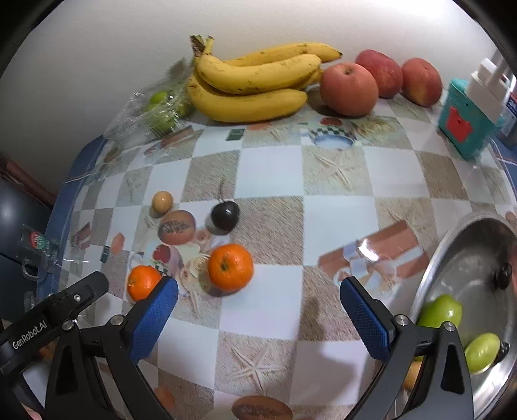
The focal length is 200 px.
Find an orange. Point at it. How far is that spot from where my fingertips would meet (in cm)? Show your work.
Where the fingertips would meet: pixel (259, 276), depth ~ 12.9 cm
Orange: pixel (230, 264), depth ~ 14.0 cm
Forward = object depth - fingertip depth = 14.0 - 12.9 = 1.1 cm
Right of the fingertips ~ -2.1 cm
Down from the fingertips ~ -0.6 cm
Distance = sqrt(forward**2 + right**2 + down**2) = sqrt(1.1**2 + (-2.1)**2 + (-0.6)**2) = 2.4 cm
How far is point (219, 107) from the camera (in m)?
0.220
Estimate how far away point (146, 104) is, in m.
0.315
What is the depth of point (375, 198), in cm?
15.7
